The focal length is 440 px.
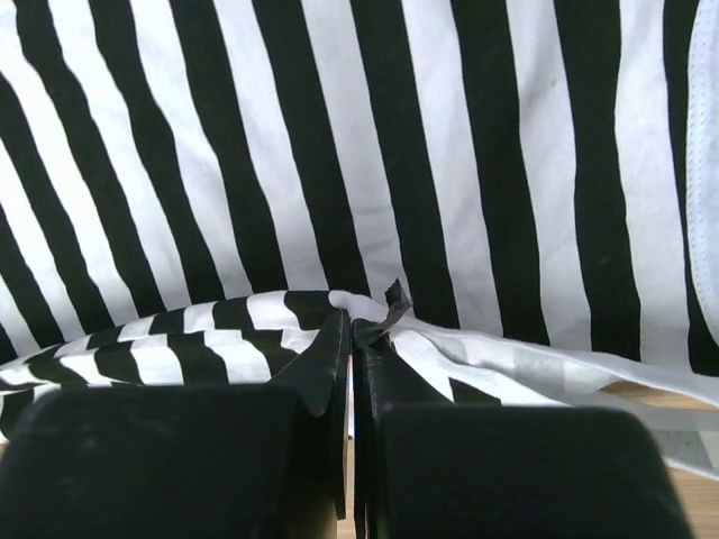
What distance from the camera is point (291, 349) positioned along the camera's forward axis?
196 mm

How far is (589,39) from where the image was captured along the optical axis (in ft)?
0.53

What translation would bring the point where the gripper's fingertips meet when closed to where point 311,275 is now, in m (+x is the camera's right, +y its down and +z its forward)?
(-0.021, -0.015, 0.063)

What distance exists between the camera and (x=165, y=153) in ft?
0.67

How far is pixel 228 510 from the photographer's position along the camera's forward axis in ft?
0.10

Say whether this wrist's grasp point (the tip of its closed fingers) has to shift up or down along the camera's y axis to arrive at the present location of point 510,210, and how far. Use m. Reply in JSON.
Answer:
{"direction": "up", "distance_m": 0.042}

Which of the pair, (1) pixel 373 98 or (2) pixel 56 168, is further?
(2) pixel 56 168

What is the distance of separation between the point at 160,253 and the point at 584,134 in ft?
0.66

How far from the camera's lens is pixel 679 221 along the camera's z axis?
170mm

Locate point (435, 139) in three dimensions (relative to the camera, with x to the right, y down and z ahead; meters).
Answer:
(0.030, -0.053, 0.179)

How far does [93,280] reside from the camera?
23.6 centimetres

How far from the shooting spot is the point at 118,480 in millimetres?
30

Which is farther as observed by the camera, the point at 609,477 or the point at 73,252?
the point at 73,252

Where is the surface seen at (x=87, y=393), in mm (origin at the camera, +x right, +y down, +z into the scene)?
(-22, 10, 34)

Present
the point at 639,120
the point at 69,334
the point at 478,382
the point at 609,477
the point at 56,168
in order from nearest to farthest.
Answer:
the point at 609,477 < the point at 639,120 < the point at 478,382 < the point at 56,168 < the point at 69,334

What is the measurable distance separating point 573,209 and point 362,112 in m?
0.09

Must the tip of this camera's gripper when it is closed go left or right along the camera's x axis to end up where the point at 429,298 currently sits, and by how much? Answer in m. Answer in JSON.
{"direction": "right", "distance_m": 0.034}

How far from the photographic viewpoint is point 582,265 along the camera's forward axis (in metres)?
0.18

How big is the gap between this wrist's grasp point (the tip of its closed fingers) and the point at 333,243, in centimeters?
6.3

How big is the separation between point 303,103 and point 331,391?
14.3cm

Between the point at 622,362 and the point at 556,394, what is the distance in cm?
3.1

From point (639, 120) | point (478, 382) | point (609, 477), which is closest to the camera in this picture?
point (609, 477)

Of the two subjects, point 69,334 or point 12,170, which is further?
point 69,334

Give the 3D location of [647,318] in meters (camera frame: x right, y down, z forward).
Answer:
(0.125, 0.021, 0.190)

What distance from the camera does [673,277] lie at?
180mm

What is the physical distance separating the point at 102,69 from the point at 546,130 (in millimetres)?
195

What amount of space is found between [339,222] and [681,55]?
14.3cm
